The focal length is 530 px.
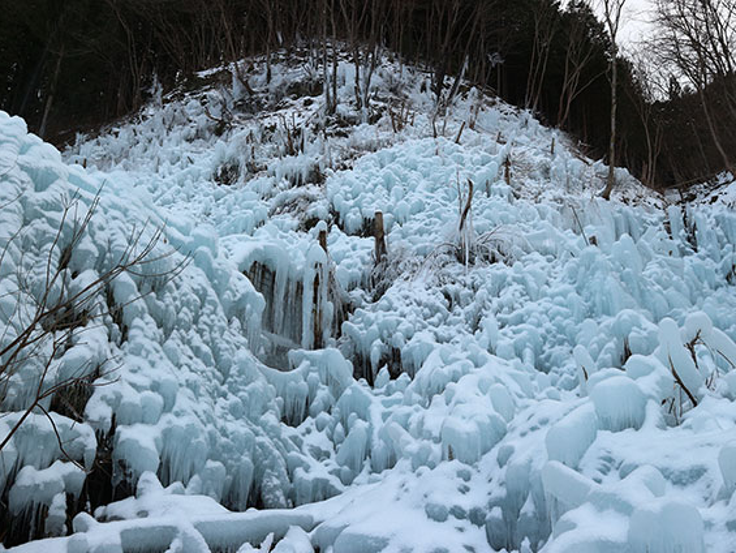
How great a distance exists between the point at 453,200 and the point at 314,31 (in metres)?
10.4

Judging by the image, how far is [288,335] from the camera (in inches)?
217

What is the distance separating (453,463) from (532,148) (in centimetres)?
834

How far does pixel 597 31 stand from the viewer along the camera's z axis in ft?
48.4

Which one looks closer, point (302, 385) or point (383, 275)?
point (302, 385)

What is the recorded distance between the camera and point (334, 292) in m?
5.92

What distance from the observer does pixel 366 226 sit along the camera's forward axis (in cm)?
746

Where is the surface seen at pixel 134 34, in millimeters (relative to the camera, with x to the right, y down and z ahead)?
(-6756, -7006, 15435)

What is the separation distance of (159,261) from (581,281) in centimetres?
432

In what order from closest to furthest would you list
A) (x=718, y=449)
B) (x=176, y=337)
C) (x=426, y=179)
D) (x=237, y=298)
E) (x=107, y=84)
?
(x=718, y=449) < (x=176, y=337) < (x=237, y=298) < (x=426, y=179) < (x=107, y=84)

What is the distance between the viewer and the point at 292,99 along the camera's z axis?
41.5ft

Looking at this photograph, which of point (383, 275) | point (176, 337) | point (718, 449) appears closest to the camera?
point (718, 449)

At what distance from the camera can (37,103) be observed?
13.5 m

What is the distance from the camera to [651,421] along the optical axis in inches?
101

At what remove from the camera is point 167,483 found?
3350 mm

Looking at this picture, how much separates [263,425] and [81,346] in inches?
62.4

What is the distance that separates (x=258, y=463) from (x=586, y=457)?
2.47 metres

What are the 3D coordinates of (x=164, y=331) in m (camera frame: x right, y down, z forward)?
(-1.51, 0.41, 3.96)

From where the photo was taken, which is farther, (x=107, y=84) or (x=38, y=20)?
(x=107, y=84)

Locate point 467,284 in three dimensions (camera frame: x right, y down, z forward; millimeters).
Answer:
(1175, 100, 6230)

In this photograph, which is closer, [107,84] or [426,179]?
[426,179]

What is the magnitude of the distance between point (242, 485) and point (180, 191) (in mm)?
6622

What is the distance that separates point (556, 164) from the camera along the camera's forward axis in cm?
894
